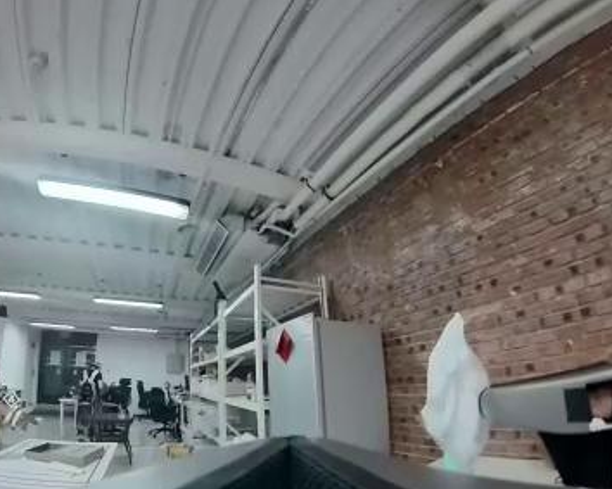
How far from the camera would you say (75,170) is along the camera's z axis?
6.004 feet

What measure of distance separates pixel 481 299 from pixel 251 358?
2.045 meters

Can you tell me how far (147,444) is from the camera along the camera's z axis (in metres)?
3.048

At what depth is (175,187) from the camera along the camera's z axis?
7.506 ft

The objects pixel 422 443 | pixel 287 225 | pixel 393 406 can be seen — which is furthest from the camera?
pixel 287 225

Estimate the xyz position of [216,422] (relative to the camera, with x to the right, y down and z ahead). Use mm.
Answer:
(-859, 1685, 2021)

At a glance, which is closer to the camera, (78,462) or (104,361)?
(78,462)

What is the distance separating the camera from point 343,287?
2028 millimetres

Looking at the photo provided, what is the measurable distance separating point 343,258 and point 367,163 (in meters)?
0.749

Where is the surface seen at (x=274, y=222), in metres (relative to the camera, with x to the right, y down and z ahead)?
(-0.284, -0.206, 2.376)

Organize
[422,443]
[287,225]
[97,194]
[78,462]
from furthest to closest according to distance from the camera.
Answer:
[287,225] > [97,194] > [422,443] > [78,462]

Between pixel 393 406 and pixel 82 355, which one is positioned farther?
pixel 82 355

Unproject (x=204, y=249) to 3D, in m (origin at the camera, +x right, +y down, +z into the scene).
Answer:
(-1.143, 0.029, 2.870)

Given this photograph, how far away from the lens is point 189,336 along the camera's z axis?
4.438 m

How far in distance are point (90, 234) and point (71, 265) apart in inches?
37.76

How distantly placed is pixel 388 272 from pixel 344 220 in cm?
68.6

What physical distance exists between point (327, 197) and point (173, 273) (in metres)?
2.816

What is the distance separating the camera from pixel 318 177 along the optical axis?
6.101ft

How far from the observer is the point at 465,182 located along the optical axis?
4.533ft

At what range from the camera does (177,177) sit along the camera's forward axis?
219.3 cm

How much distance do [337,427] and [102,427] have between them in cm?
375.1

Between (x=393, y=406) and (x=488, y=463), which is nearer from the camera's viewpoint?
(x=488, y=463)

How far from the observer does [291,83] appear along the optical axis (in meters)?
1.672
